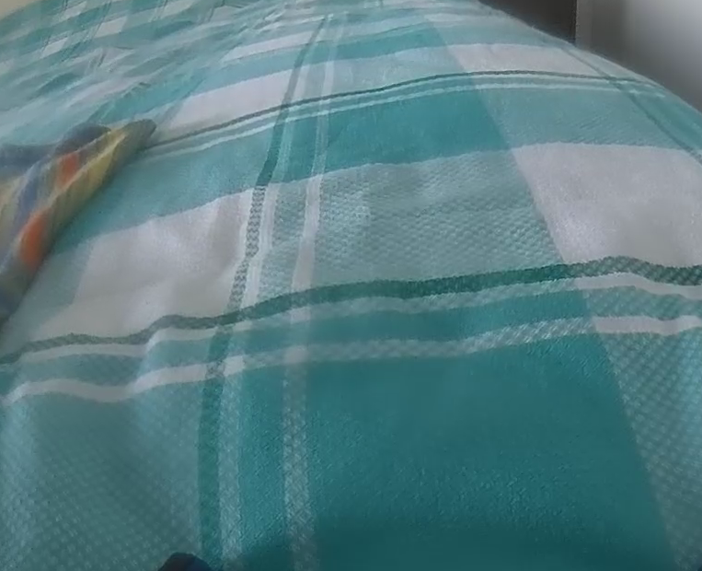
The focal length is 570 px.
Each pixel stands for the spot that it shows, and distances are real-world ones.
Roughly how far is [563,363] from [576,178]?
0.308 ft

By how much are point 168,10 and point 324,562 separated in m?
1.38

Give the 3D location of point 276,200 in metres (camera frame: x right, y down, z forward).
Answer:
(-0.029, -0.033, 0.214)

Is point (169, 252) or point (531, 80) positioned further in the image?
point (531, 80)

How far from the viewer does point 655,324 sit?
0.13 meters

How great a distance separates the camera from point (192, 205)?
0.23 m

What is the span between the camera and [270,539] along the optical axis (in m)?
0.10

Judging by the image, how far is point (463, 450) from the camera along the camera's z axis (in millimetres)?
112

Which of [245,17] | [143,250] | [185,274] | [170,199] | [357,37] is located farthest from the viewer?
[245,17]

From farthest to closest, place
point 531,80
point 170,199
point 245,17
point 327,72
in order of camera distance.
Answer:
point 245,17
point 327,72
point 531,80
point 170,199

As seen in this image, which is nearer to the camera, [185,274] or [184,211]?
[185,274]

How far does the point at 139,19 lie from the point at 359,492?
55.19 inches

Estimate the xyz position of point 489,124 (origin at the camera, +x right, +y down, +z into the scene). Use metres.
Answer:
(0.057, -0.071, 0.236)

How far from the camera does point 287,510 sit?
0.354 feet

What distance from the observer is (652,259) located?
0.15 m

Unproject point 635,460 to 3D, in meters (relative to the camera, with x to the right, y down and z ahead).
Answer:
(0.057, 0.034, 0.100)

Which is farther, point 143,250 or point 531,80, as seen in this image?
point 531,80

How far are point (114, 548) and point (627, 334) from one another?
0.432 feet

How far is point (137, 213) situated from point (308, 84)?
0.14 m

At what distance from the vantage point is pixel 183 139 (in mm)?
303

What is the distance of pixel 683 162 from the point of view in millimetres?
197

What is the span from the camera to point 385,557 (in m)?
0.10

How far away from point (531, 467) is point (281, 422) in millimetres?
57
